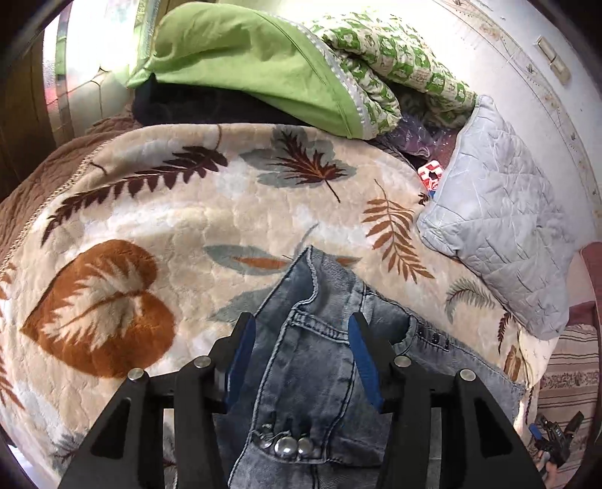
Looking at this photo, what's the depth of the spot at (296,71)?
0.23 m or so.

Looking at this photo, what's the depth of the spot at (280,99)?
0.25 m or so.

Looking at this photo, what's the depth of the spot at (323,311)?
0.19 m or so.

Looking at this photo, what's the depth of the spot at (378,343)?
0.09 m or so.

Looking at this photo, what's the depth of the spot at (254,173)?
0.26 m or so.

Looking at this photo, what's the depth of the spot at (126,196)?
0.18 m or so.

